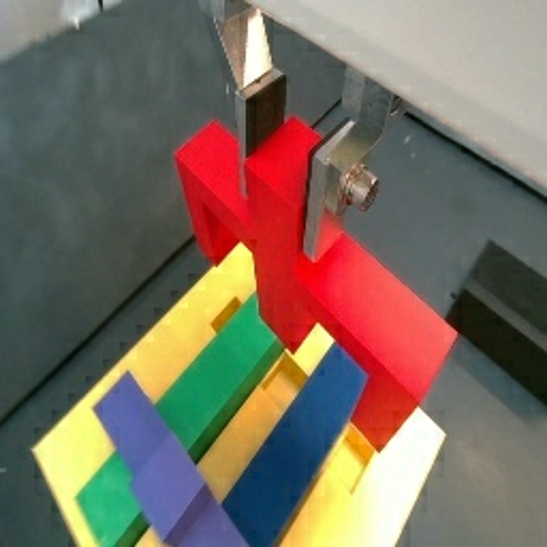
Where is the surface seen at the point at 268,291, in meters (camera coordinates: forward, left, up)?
(0.192, -0.001, -0.007)

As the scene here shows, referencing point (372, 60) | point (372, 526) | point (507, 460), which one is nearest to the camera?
point (372, 60)

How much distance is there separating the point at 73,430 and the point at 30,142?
213 mm

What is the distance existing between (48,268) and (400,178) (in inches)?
17.68

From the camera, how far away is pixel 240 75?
126 millimetres

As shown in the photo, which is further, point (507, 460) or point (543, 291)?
point (543, 291)

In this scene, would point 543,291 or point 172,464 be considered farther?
point 543,291

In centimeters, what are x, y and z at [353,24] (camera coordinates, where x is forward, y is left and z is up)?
(7.0, -1.8, 4.0)

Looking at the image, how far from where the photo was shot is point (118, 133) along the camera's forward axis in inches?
14.40

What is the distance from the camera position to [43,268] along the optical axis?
1.082 feet

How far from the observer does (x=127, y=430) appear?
221 mm

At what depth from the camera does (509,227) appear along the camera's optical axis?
43.8 cm

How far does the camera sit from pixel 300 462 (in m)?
0.229

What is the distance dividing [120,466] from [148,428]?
0.098 feet

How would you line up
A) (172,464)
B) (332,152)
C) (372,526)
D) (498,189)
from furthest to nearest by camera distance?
(498,189), (372,526), (172,464), (332,152)

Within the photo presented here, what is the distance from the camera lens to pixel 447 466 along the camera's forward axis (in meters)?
0.304

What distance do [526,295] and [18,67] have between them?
55.3 centimetres

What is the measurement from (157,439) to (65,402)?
0.169m

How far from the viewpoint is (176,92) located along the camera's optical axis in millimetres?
401

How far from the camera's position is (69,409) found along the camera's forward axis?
32.6cm

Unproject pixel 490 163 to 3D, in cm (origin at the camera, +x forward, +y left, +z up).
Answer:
(49.5, -33.3, 12.6)

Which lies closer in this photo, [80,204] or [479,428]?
[479,428]

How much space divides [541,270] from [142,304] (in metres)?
0.482
